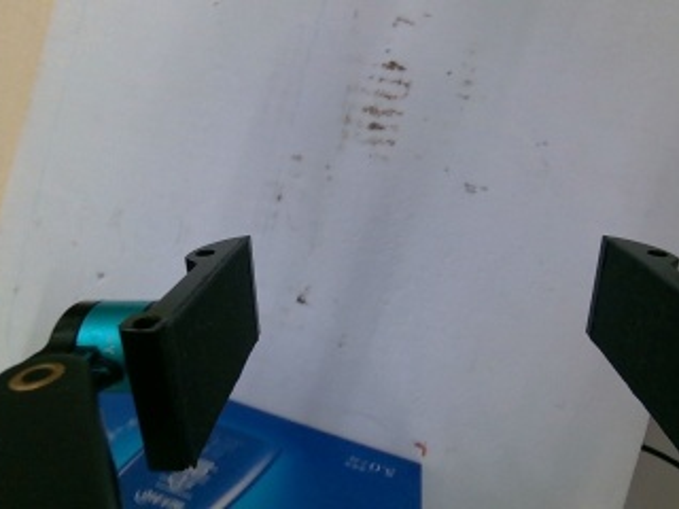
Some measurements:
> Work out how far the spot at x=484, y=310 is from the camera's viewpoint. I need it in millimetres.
316 millimetres
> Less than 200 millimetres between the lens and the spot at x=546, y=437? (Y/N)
N
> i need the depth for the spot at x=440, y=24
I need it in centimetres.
32.3 centimetres
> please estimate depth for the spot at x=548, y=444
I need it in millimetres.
308 millimetres
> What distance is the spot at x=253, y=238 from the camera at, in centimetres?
34.4 centimetres
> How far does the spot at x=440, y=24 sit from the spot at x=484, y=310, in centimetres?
20.7 centimetres
